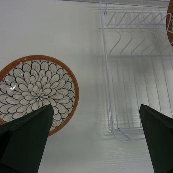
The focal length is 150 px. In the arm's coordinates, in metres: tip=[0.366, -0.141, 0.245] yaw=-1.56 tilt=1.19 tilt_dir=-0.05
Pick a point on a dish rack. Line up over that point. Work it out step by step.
Dish rack: pixel (130, 75)
Spot straight below the gripper: (86, 125)
Offset right in the image ≈ 0.123 m
Offset up in the image ≈ 0.141 m
Image right, in the arm's axes = (cos(yaw), sin(yaw)) = (cos(-1.56), sin(-1.56)) = (0.011, -1.000)
Image up, in the arm's axes = (-sin(yaw), cos(yaw)) = (1.000, 0.011)
Move = offset right × image right + offset up × image up = 0.123 × (0.011, -1.000) + 0.141 × (1.000, 0.011) = (0.142, -0.121) m
Goal = tip + move = (0.366, -0.141) + (0.142, -0.121) = (0.508, -0.262) m
Distance to move = √(0.142² + (-0.121)²) = 0.187 m
Lined up already (within 0.02 m)? 0.187 ≥ 0.02, so no
